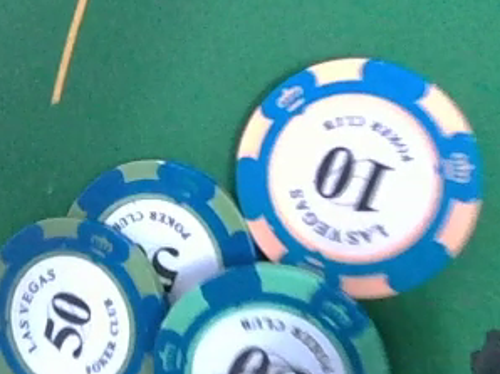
Depth to the blue disc at (359, 156), please. (Unit: millimetres) A rough figure will do. Answer in a sentence. -> Measured from the camera, the blue disc at (359, 156) is 109 millimetres away.
Test: the blue disc at (359, 156) width greater than 80 millimetres? Write 1 for yes and 0 for no. -> 0
